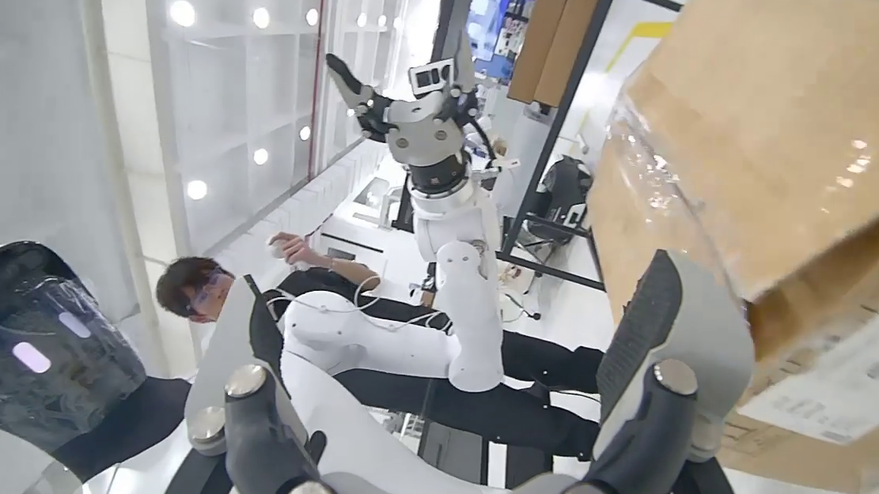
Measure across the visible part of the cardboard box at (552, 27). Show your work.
Actual span ≈ 12.9 cm
Edges: (529, 20), (583, 37)
Apparent span = √((583 − 529)² + (37 − 20)²) = 57 px
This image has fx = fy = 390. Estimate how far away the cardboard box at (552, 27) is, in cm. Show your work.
Depth = focal length × actual span / apparent span = 390 × 12.9 / 57 = 88.3 cm
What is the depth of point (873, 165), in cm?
14.1
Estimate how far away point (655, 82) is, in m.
0.349
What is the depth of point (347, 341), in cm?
61.4
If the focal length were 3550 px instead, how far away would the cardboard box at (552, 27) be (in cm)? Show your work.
Depth = focal length × actual span / apparent span = 3550 × 12.9 / 57 = 803.4 cm
